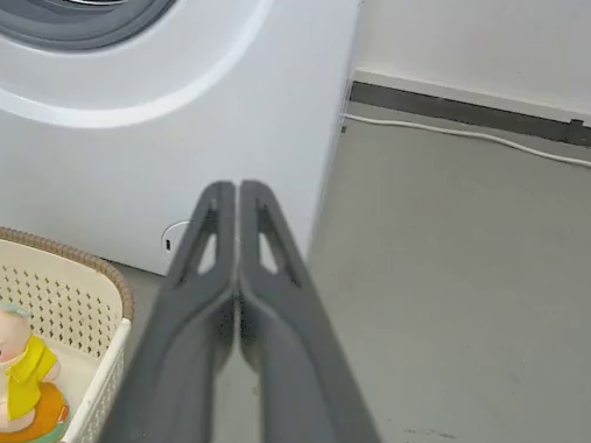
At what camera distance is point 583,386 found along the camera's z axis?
0.72 m

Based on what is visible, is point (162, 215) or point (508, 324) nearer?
point (162, 215)

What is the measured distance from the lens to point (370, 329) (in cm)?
73.8

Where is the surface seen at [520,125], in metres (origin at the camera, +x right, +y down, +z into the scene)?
(0.395, -0.174, 1.056)

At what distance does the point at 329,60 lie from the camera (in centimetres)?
46.2

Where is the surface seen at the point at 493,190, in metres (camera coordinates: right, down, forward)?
(0.313, -0.053, 0.959)

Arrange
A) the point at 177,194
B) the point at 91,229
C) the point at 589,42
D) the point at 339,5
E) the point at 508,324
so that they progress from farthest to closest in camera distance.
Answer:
the point at 589,42
the point at 508,324
the point at 91,229
the point at 177,194
the point at 339,5

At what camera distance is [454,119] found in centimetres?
106.8

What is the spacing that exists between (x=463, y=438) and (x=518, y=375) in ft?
0.38

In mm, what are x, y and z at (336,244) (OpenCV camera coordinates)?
(56, 29, 832)

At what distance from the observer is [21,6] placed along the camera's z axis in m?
0.53

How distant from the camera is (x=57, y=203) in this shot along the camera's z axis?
0.66 metres

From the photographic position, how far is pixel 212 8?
1.540ft

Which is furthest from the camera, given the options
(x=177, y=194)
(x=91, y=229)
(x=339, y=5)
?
(x=91, y=229)

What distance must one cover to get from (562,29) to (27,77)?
2.656ft

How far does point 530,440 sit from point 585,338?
0.18 metres

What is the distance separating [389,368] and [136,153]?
38.2cm

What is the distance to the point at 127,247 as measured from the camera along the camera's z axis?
68.1 cm

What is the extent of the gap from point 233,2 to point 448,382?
0.49m

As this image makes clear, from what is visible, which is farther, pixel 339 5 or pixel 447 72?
pixel 447 72

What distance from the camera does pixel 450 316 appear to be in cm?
77.0

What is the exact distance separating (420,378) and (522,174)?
46.1cm
